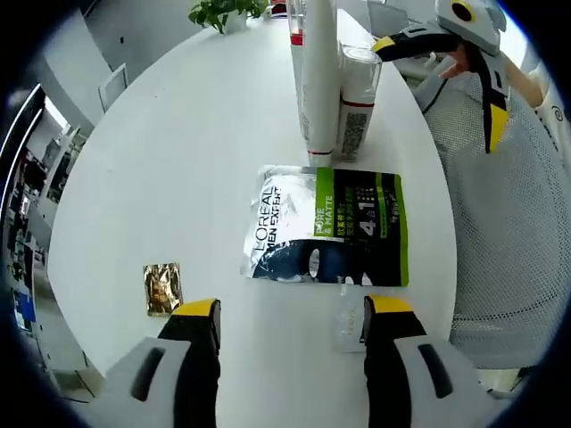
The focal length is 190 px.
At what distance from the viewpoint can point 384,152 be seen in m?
0.199

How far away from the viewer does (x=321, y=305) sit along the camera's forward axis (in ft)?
0.489

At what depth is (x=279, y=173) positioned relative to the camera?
19.8 centimetres

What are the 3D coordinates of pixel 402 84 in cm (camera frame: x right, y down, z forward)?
(22.5, -25.8, 25.9)

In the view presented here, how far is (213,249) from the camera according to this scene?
6.97 inches

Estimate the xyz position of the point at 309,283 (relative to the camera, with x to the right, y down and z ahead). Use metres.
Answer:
(0.017, 0.062, 0.157)

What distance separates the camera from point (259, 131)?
22.8cm

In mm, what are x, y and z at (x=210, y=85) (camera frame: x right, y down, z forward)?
(-170, -273, 306)

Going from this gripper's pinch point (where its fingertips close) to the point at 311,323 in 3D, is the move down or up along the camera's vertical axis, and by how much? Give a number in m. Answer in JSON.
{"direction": "down", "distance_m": 0.045}

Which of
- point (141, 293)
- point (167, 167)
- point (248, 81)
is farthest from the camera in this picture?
point (248, 81)

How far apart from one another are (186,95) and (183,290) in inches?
15.05

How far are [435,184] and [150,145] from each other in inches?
17.66

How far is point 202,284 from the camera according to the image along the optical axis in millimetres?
165

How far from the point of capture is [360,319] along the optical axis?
140 mm

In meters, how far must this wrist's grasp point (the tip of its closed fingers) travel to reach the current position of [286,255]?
0.044

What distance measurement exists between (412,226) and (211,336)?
0.194 meters

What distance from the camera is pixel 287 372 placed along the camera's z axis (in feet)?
0.416

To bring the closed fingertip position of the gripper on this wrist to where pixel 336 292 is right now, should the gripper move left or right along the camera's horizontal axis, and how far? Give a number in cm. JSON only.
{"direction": "right", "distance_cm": 4.3}

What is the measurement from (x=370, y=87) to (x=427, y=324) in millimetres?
220

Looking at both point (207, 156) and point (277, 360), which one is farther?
point (207, 156)

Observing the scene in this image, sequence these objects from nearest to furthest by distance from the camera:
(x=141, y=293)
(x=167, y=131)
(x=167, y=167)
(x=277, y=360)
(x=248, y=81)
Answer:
(x=277, y=360)
(x=141, y=293)
(x=167, y=167)
(x=167, y=131)
(x=248, y=81)

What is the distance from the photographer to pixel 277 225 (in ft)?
0.585

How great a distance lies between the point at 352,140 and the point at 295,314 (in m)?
0.166

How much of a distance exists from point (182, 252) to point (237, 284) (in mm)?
74

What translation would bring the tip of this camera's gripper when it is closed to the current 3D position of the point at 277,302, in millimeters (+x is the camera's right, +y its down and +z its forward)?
(-8, 28, 29)

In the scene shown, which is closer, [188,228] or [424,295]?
[424,295]

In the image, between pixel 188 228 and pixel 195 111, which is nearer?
pixel 188 228
